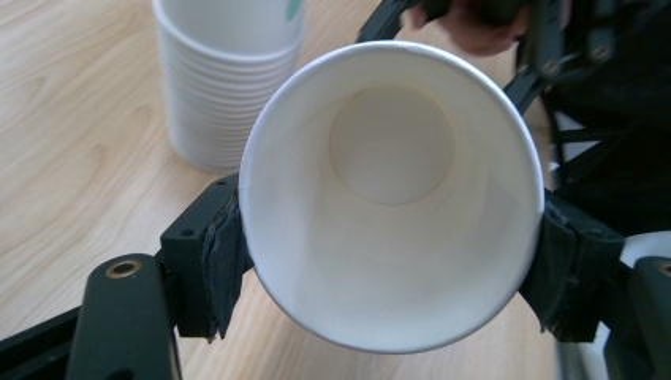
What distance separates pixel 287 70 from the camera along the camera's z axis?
18.6 cm

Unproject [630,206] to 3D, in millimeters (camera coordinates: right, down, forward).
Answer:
(303, 17, 350)

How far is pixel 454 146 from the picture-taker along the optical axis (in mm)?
129

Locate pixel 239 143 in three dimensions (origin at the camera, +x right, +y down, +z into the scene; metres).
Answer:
(-0.060, -0.029, 0.215)

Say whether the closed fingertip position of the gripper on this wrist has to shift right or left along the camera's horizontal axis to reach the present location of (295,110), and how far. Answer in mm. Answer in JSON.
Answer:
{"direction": "left", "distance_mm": 20}

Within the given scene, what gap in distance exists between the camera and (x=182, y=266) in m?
0.070

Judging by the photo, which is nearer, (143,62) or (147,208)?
(147,208)

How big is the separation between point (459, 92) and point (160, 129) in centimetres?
21.7

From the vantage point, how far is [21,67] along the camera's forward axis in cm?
22.9

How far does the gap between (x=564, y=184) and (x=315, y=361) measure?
1.167 ft

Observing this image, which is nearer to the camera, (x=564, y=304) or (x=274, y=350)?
(x=564, y=304)

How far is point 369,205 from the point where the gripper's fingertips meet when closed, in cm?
3.0

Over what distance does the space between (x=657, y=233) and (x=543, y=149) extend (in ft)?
0.420

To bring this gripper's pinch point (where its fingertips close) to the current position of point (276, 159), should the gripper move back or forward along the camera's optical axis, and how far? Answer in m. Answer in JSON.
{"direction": "back", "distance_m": 0.021}

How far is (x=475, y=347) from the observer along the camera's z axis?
0.774 ft

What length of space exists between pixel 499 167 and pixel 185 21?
0.140 m

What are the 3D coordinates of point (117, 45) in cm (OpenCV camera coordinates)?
(-16.8, -11.2, 26.3)

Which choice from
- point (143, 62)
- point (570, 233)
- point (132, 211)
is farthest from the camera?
point (143, 62)

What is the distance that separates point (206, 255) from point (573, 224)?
7.8 cm

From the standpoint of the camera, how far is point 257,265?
0.280 ft

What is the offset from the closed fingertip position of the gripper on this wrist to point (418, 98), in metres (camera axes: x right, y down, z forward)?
(0.020, -0.040, 0.008)

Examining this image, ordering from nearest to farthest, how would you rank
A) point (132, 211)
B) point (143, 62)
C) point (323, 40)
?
point (132, 211)
point (143, 62)
point (323, 40)

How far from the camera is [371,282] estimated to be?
9.9cm

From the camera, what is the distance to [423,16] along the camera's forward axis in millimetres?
196

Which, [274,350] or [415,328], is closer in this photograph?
[415,328]

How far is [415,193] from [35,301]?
0.635 feet

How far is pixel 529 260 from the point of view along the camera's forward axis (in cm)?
8.2
